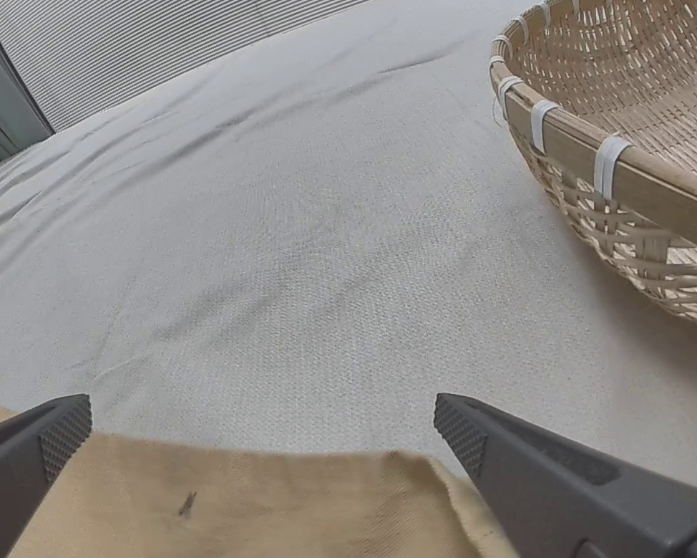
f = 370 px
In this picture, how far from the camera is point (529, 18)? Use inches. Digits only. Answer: 7.5
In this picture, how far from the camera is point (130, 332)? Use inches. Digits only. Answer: 8.0
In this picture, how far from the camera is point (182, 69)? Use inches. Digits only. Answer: 38.1
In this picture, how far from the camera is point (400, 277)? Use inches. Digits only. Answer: 7.2
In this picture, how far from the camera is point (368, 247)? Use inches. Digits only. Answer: 8.0
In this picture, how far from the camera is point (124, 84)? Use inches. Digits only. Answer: 37.5
